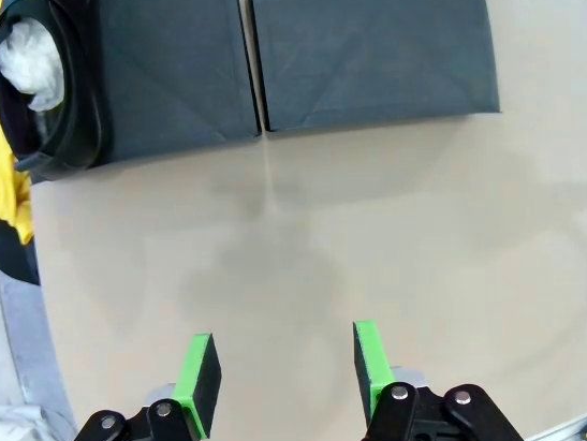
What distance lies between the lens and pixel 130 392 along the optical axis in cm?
36.2

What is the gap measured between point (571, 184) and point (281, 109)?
1.169ft

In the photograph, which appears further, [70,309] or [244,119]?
[70,309]

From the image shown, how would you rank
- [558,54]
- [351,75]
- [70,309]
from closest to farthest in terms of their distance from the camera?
[351,75], [70,309], [558,54]

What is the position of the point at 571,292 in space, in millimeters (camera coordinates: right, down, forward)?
(341, 83, 386)

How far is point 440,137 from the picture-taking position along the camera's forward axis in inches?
14.88

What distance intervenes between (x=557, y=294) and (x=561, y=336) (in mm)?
56

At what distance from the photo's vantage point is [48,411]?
121.8cm

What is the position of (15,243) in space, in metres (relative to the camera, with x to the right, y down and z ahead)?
(-0.668, 0.046, 0.770)

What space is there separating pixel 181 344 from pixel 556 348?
0.438 m

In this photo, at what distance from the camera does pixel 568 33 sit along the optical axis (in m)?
0.388

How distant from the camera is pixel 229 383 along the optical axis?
1.203 feet

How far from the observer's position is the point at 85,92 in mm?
238

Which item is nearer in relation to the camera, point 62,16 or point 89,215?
point 62,16

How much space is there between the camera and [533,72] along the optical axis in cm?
38.4

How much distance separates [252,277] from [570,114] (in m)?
0.428

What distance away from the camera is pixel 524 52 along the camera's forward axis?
15.12 inches

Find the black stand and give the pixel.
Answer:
[364,52]
